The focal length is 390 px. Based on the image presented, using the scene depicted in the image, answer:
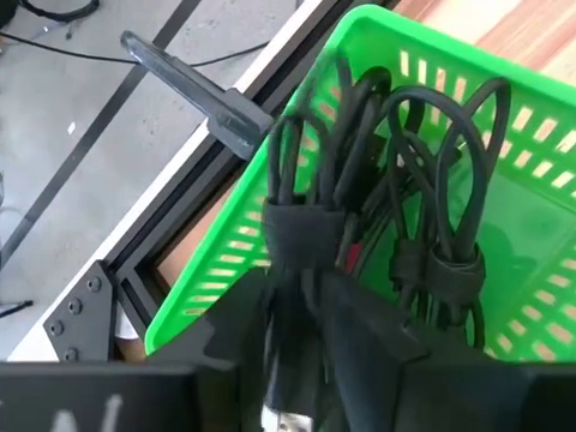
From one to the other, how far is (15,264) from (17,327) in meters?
0.263

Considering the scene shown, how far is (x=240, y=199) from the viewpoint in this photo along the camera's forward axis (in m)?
0.144

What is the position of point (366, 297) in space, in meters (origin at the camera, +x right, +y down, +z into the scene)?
(0.017, 0.018, 0.086)

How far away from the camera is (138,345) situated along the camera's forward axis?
217 mm

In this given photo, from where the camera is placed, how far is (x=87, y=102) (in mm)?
1474

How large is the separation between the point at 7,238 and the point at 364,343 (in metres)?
1.978

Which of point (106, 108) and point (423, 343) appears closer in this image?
point (423, 343)

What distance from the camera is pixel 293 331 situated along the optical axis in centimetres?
10.1

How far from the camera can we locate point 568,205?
0.490ft

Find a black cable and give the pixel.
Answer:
(293,228)

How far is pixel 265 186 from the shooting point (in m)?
0.148

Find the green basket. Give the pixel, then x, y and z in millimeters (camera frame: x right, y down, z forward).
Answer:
(546, 156), at (87, -20, 136)

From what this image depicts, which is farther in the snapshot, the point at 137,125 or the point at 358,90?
the point at 137,125

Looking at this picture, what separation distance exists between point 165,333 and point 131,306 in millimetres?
60

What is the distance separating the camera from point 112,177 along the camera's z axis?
1.389 metres

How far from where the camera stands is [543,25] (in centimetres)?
16.1

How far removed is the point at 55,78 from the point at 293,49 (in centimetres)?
176.9

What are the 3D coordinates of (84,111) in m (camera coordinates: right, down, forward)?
(-0.803, -0.415, 1.476)

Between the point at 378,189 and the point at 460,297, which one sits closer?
the point at 460,297
